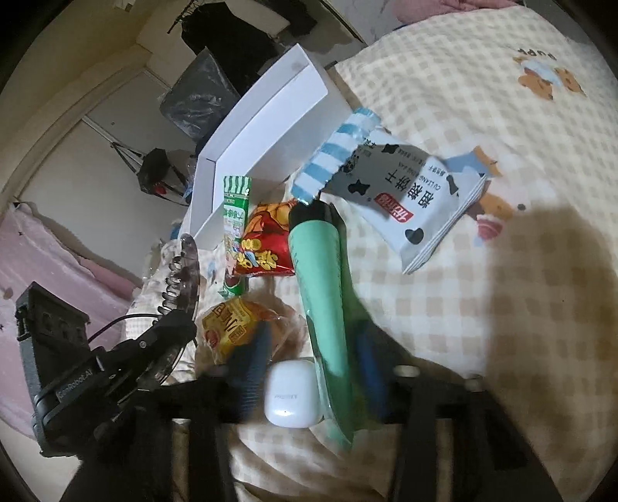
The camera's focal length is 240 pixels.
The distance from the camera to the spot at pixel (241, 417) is 72 mm.
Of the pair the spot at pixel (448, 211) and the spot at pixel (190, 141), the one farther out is the spot at pixel (190, 141).
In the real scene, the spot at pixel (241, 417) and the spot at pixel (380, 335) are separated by 67 mm, point to point.
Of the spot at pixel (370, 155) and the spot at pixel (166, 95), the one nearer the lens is the spot at pixel (370, 155).
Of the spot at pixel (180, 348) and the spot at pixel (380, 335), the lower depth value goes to the spot at pixel (380, 335).
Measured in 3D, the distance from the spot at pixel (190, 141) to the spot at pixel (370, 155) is 2059 mm.
